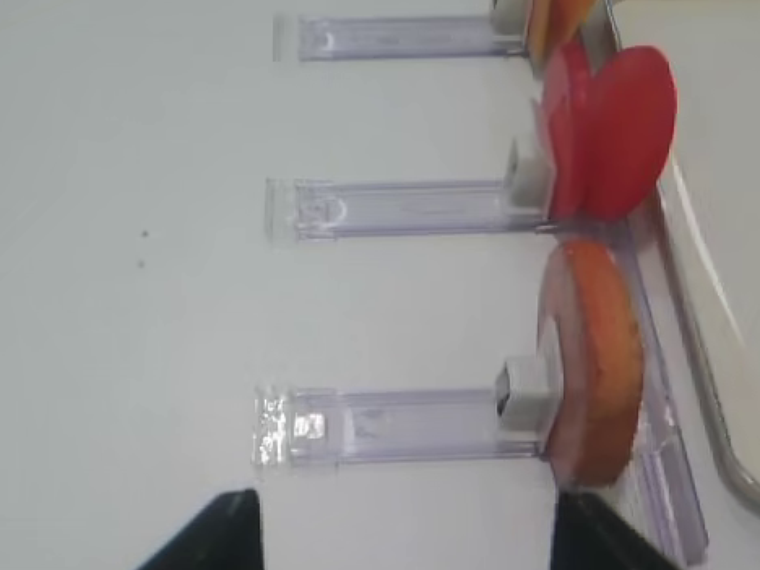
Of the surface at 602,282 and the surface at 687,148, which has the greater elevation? The surface at 602,282 is higher.
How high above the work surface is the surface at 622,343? Its height is 10 centimeters.
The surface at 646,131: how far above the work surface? It's 7 centimeters up.
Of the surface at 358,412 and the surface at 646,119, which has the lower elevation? The surface at 358,412 is lower.
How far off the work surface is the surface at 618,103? Its height is 7 centimeters.
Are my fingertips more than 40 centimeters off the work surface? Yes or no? no
